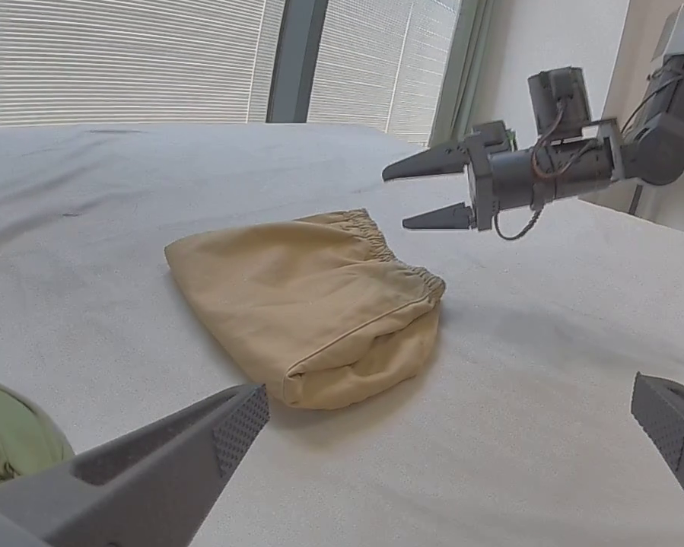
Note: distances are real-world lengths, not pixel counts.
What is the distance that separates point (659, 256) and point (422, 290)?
2.075 ft

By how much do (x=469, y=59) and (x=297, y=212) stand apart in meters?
1.698

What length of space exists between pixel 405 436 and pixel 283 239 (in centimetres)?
24.4

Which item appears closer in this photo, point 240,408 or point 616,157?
point 240,408

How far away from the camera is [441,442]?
282 mm

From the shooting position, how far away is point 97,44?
3.108ft

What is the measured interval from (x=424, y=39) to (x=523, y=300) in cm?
182.1

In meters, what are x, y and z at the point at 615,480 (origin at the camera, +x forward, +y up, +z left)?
(0.241, -0.168, -0.192)

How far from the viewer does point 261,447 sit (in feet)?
0.870

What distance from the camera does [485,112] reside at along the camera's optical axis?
1.935 metres

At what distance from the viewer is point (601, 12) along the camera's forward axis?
1.383 m

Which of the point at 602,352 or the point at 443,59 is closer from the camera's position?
the point at 602,352

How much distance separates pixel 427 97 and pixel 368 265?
1916 millimetres

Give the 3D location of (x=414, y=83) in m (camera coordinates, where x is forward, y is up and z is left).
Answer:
(1.883, 0.991, -0.351)

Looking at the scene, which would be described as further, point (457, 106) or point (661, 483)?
point (457, 106)

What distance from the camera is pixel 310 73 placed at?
1.376 m

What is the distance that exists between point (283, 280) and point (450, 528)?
9.89 inches

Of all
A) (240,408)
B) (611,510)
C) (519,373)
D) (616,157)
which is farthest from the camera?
(519,373)

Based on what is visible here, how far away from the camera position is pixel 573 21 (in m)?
1.485

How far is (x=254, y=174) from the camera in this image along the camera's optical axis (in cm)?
77.8

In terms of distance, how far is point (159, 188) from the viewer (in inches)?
24.79

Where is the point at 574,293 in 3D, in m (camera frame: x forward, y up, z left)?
(0.498, -0.039, -0.322)

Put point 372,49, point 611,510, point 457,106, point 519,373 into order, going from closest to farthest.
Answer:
point 611,510
point 519,373
point 372,49
point 457,106
